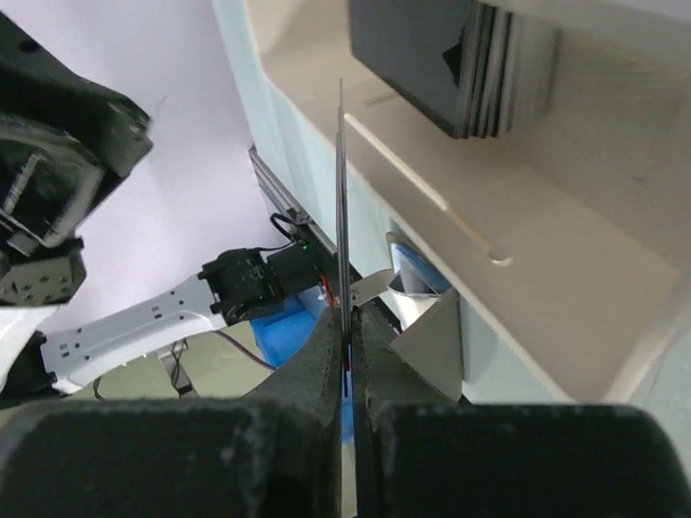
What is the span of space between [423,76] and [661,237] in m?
0.098

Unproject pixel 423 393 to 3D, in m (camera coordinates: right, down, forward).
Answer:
(0.013, 0.023, 0.079)

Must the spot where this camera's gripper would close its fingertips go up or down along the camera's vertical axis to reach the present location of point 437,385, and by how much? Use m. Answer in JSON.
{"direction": "down", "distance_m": 0.070}

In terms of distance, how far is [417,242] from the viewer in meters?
0.170

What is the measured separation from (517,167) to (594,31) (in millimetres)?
113

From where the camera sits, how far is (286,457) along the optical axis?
3.3 cm

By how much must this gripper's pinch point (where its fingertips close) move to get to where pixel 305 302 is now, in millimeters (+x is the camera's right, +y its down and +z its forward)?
(-81, 69, 777)

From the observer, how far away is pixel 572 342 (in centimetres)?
12.9

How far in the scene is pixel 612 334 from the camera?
128 millimetres

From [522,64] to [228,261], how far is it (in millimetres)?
482

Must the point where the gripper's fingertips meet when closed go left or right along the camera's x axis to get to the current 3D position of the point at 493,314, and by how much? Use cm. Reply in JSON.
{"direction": "right", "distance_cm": 4.4}

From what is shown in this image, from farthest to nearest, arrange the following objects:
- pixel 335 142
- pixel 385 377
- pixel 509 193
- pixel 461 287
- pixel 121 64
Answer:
pixel 121 64 > pixel 335 142 > pixel 509 193 > pixel 461 287 > pixel 385 377

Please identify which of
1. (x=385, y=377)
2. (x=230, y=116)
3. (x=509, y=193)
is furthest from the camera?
(x=230, y=116)

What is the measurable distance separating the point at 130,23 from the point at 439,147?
0.637 meters

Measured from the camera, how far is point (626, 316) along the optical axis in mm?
131

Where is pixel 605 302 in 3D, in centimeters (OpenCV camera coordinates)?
(7.7, 1.3, 13.6)

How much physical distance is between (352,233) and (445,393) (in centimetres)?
19.1

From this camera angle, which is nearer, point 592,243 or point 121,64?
point 592,243

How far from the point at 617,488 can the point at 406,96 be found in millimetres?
179

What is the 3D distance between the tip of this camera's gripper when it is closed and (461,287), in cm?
3.8

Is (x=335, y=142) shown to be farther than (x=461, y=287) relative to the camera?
Yes

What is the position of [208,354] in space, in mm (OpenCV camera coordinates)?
(-308, 216, 1051)

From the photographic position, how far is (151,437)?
1.30 inches

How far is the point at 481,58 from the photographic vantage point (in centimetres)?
14.5

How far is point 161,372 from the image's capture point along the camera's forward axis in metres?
1.011

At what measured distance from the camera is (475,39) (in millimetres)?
142
